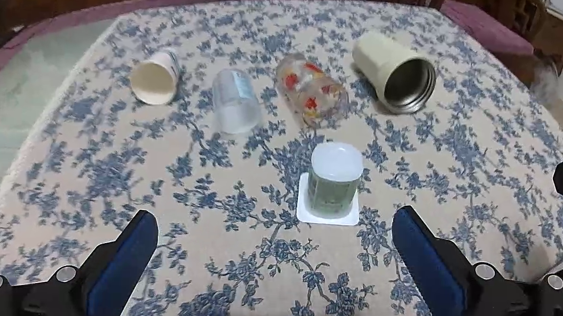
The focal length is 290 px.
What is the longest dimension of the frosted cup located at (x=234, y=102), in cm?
8.4 cm
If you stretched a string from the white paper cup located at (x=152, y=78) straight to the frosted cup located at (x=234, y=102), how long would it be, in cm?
14.8 cm
